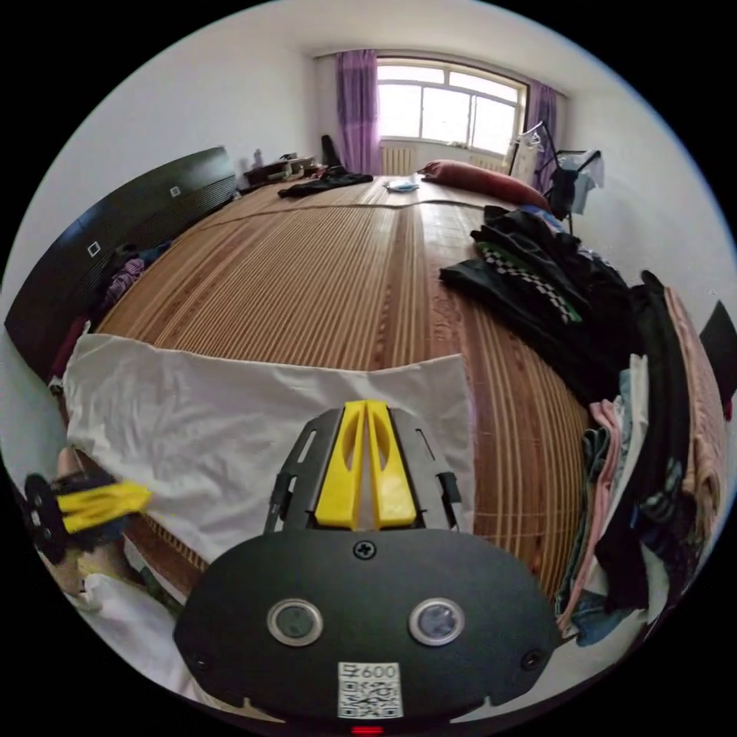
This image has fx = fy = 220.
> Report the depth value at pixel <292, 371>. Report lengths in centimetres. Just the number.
51.6
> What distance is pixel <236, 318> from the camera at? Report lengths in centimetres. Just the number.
67.9
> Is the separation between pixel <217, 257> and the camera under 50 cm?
no
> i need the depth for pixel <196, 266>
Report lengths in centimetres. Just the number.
98.3
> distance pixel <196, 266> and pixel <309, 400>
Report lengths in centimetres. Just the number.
126.3
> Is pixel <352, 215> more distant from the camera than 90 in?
no
